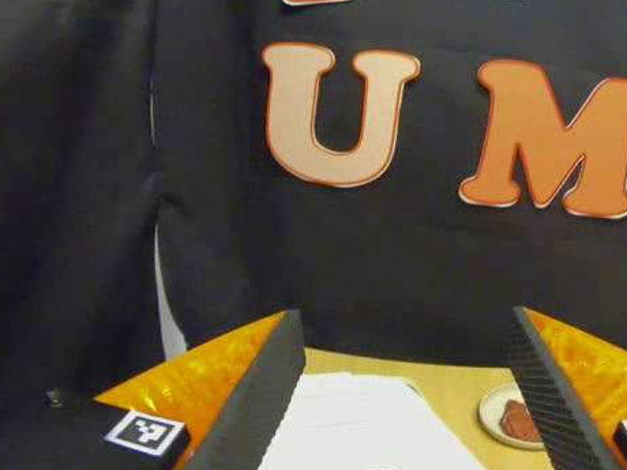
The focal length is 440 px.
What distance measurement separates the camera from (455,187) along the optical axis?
2.514ft

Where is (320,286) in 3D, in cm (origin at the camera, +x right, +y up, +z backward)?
(1.3, -12.6, -93.0)

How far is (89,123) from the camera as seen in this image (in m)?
0.764

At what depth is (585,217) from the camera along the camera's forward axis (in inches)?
27.76

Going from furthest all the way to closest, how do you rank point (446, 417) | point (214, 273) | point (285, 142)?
point (214, 273), point (285, 142), point (446, 417)

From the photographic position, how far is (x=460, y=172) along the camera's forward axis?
29.70 inches

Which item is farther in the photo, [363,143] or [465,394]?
[363,143]

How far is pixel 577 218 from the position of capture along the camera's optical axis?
711mm

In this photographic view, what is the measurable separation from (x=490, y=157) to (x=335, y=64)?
1.153ft

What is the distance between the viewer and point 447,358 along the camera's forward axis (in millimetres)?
894

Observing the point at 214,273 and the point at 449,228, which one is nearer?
the point at 449,228

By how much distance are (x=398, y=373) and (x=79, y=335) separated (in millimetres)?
682

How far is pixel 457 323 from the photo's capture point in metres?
0.856

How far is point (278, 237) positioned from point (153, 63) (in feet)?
1.716

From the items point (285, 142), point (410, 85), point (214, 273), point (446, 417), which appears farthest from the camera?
point (214, 273)

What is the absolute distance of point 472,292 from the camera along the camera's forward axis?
0.824m

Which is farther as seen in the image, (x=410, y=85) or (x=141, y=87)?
(x=141, y=87)

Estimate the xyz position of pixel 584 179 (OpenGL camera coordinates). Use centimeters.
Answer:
(49.2, 9.8, -68.2)

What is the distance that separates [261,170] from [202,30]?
37.0cm

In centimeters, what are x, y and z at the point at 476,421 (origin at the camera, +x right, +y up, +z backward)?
(22.9, -34.8, -59.9)

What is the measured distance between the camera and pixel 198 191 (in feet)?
3.208

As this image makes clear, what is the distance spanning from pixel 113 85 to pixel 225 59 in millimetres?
251

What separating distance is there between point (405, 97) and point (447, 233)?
0.303 m
